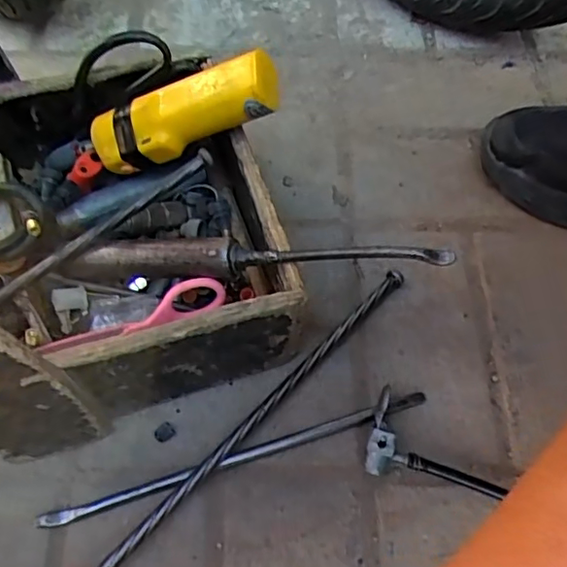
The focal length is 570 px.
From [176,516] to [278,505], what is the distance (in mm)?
66

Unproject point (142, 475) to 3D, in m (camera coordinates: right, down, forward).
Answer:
(-0.095, 0.128, 0.384)

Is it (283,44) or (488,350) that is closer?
(488,350)

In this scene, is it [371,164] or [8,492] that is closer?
[8,492]

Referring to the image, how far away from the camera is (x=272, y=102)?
1.169ft

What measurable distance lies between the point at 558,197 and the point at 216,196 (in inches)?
10.75

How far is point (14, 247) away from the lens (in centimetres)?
38.2

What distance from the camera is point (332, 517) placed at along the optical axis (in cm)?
37.0

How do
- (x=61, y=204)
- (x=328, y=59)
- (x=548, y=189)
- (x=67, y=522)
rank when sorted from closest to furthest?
1. (x=67, y=522)
2. (x=61, y=204)
3. (x=548, y=189)
4. (x=328, y=59)

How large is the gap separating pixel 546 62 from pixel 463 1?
0.366ft

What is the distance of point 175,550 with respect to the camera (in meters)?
0.360

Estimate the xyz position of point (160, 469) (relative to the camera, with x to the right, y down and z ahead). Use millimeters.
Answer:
(-83, 125, 385)

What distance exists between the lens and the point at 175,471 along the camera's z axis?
38.2cm

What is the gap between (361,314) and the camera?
428mm

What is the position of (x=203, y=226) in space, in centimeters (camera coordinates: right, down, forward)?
(-6.0, -4.3, 43.0)

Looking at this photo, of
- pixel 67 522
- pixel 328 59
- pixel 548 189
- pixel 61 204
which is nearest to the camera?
pixel 67 522

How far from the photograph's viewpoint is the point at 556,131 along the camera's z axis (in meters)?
0.456

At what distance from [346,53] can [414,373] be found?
0.324m

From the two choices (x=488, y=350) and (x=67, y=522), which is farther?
(x=488, y=350)

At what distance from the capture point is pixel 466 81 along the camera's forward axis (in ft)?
1.822

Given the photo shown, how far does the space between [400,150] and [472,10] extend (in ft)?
0.511

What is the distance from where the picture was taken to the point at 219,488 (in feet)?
1.237

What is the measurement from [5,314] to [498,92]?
47.2cm
